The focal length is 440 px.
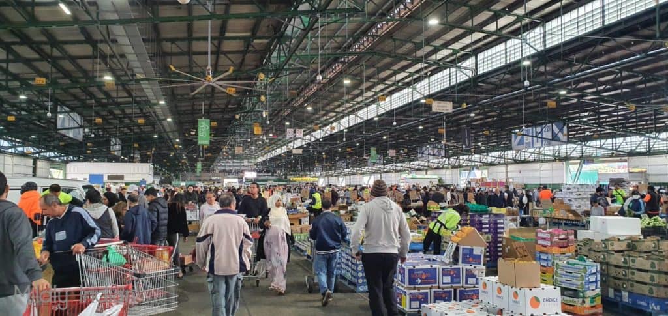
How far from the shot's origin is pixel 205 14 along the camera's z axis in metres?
10.9

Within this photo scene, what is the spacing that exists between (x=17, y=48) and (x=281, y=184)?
4094 centimetres

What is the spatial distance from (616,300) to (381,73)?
16638 mm

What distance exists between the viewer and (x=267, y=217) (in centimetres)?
768

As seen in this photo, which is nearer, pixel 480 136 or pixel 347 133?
pixel 347 133

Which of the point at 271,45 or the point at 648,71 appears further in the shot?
the point at 648,71

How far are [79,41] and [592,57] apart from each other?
18378 mm

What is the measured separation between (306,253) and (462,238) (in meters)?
5.63

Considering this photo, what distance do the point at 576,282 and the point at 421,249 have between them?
2660mm

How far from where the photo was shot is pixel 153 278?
15.2 feet

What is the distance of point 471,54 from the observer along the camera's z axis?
1759cm

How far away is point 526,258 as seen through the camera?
523cm

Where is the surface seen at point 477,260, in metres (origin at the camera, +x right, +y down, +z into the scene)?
(2.08, 1.49, 6.32)

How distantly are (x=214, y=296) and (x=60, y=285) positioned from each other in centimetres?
156

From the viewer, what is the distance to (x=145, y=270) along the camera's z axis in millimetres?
4895

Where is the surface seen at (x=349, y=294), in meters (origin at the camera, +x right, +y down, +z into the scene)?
(0.25, 2.28, 7.25)

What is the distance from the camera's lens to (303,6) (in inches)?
476

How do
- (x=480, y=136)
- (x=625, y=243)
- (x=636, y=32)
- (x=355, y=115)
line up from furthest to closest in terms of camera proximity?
1. (x=480, y=136)
2. (x=355, y=115)
3. (x=636, y=32)
4. (x=625, y=243)

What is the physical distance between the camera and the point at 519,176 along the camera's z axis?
51281mm

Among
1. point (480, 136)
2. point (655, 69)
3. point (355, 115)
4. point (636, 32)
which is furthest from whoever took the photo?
point (480, 136)

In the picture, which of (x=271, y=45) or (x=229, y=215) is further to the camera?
(x=271, y=45)

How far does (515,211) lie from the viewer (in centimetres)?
1636

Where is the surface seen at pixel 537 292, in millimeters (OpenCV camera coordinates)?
(2154, 1431, 4625)
